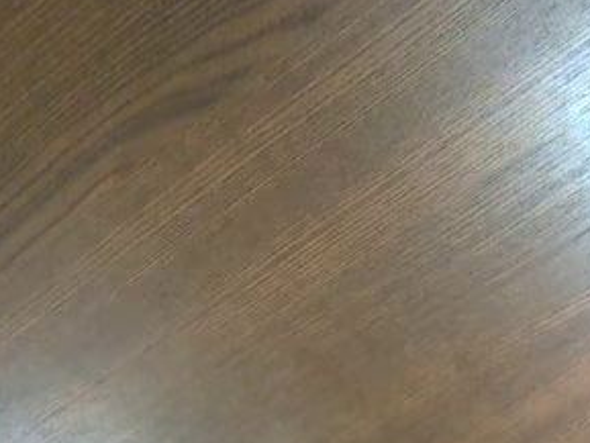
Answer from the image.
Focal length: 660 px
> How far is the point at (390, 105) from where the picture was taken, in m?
0.261
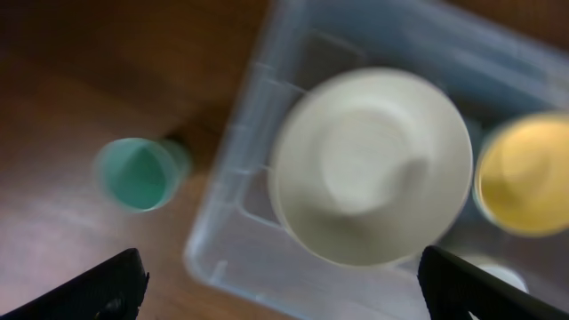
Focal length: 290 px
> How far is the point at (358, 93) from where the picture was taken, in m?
0.292
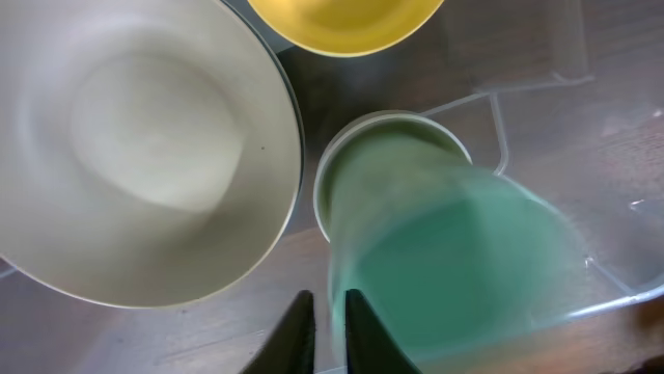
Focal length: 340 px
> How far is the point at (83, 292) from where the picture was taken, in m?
0.216
